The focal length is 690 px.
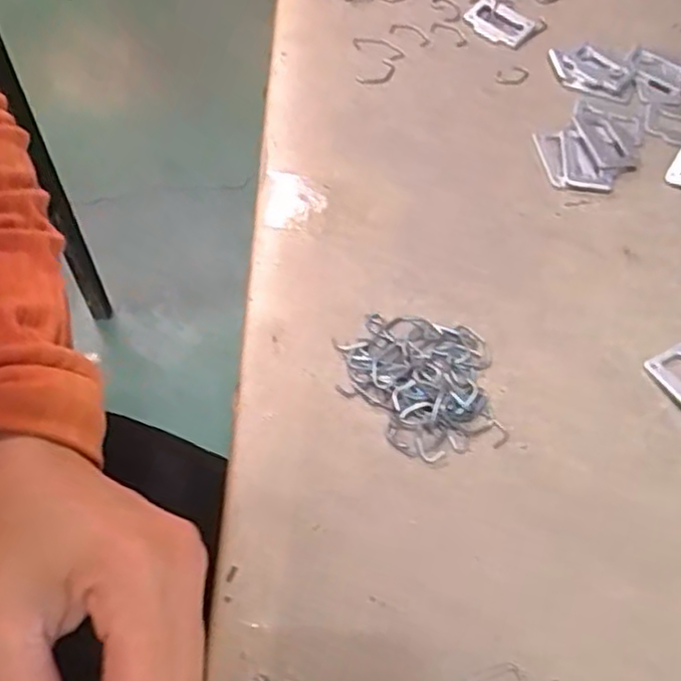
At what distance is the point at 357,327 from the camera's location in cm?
39.3

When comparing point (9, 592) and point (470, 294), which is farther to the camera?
point (470, 294)

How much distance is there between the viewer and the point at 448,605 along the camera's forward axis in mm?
319

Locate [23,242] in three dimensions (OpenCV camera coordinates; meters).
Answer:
(-0.132, -0.041, 0.292)

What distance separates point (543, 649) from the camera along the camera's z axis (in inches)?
12.18

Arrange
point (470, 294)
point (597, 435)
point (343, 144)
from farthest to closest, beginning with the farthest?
1. point (343, 144)
2. point (470, 294)
3. point (597, 435)

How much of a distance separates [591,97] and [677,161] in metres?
0.083

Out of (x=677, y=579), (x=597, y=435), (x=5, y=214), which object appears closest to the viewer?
(x=5, y=214)

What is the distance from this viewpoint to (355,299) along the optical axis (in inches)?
15.80

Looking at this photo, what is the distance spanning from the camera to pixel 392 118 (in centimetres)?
48.7

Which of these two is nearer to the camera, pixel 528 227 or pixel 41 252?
pixel 41 252

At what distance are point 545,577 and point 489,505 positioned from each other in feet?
0.138

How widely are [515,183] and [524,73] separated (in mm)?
113

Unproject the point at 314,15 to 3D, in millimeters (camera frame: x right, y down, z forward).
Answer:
(-19, -254, 537)

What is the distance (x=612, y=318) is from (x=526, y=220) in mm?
88

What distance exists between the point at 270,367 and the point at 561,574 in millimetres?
182

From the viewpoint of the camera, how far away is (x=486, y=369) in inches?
15.06

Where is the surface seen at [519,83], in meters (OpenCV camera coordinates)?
(0.136, -0.194, 0.515)

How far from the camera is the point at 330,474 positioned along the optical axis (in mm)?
346

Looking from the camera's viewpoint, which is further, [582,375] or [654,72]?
[654,72]

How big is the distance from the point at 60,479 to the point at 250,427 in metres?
0.136

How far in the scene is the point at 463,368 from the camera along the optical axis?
381 millimetres

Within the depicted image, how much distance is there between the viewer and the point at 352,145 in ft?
1.549
